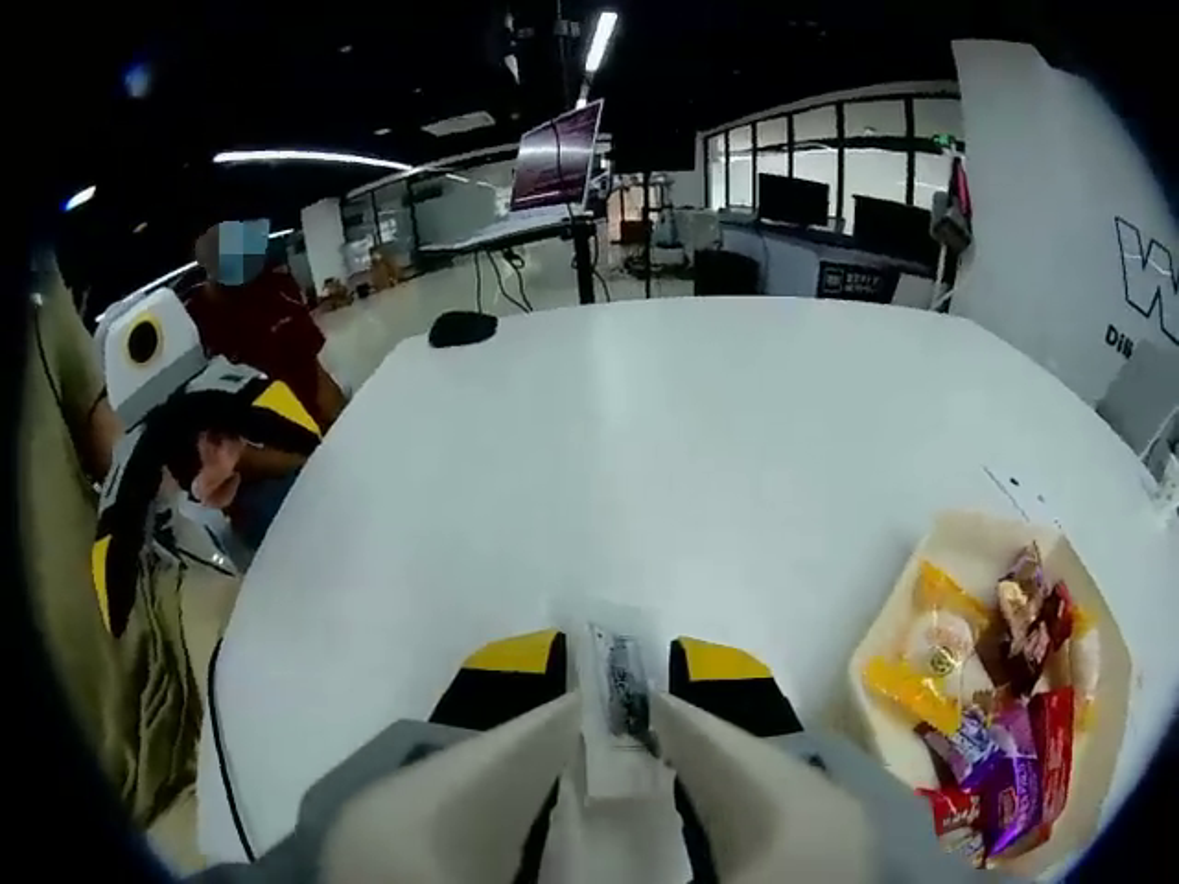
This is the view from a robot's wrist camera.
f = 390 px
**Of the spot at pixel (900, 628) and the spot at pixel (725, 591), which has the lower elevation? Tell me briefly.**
It's the spot at pixel (725, 591).

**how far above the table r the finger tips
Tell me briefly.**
The drop is 3.0 centimeters.

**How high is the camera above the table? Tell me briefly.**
The camera is at 15.3 centimeters.

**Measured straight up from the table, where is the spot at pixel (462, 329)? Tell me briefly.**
It's 1.8 centimeters up.

